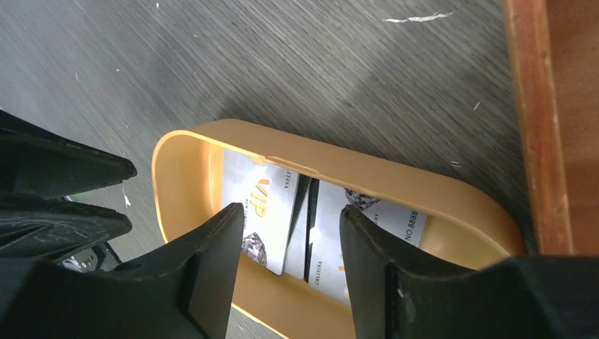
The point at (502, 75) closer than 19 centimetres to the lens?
Yes.
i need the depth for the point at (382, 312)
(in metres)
0.077 metres.
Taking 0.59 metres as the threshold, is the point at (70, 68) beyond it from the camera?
No.
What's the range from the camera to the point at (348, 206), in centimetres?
13.9 centimetres.
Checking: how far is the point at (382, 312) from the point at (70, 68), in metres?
0.328 metres.
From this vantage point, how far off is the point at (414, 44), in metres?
0.123 metres.
